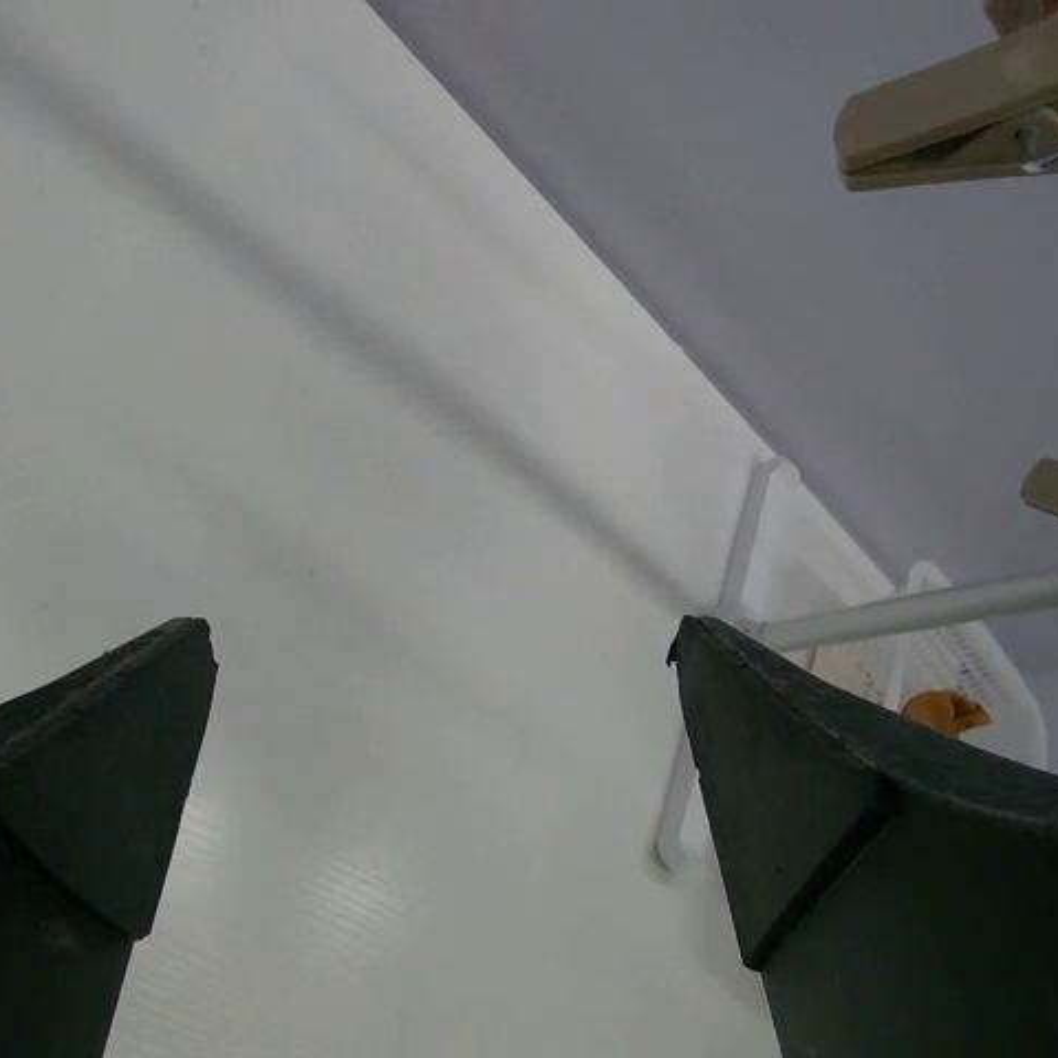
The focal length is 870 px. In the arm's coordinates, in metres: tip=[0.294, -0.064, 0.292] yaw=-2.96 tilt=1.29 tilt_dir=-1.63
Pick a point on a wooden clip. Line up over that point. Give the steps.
Wooden clip: pixel (992, 111)
Spot straight below the gripper: (33, 741)
Gap right in the picture ~ 0.083 m
Gap up in the picture ~ 0.108 m
Picture right, in the arm's axes = (cos(yaw), sin(yaw)) = (cos(-2.96), sin(-2.96)) = (-0.984, -0.181)
Picture up, in the arm's axes = (-sin(yaw), cos(yaw)) = (0.181, -0.984)
Move = gap right * picture right + gap up * picture up = 0.083 * (-0.984, -0.181) + 0.108 * (0.181, -0.984) = (-0.062, -0.121) m
Goal = tip + move = (0.294, -0.064) + (-0.062, -0.121) = (0.232, -0.185) m
Distance to move = sqrt((-0.062)**2 + (-0.121)**2) = 0.136 m
Lined up to begin with (within 0.02 m)? 0.136 >= 0.02, so no
